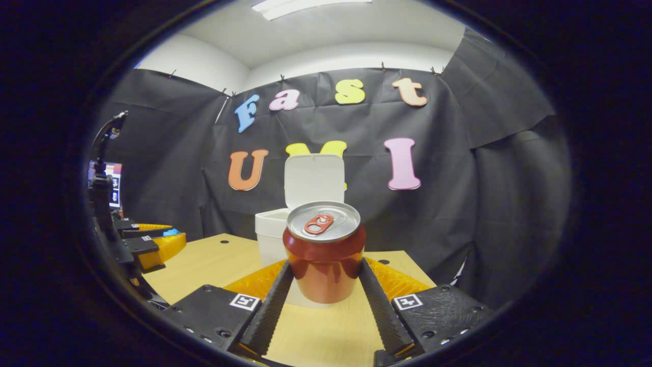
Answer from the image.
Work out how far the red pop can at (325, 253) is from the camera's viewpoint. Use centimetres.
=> 10.2 cm
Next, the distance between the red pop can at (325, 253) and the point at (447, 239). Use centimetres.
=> 87.0 cm
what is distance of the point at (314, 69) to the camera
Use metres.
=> 0.971 m
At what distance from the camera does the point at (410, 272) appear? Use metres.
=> 0.499 m
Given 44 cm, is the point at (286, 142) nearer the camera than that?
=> no
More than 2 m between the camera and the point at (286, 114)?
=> no
